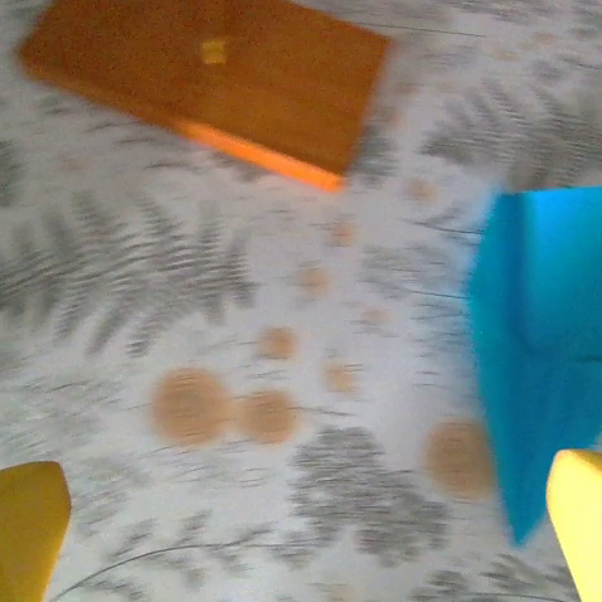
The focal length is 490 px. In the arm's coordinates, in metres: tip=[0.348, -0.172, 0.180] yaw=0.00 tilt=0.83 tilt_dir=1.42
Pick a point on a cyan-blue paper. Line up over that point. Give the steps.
Cyan-blue paper: at (563, 353)
Going straight down, the gripper lands at: (254, 484)
Error right in the picture ≈ 0.172 m
Error up in the picture ≈ 0.067 m
Picture right, in the arm's axes = (cos(yaw), sin(yaw)) = (cos(0.00), sin(0.00)) = (1.000, 0.000)
Picture up, in the arm's axes = (-sin(yaw), cos(yaw)) = (0.000, 1.000)
Move = error right × picture right + error up × picture up = 0.172 × (1.000, 0.000) + 0.067 × (0.000, 1.000) = (0.172, 0.067) m
Goal = tip + move = (0.348, -0.172) + (0.172, 0.067) = (0.520, -0.105) m
Length of the move = √(0.172² + 0.067²) = 0.185 m
Lined up before moving (within 0.02 m)? 0.185 ≥ 0.02, so no
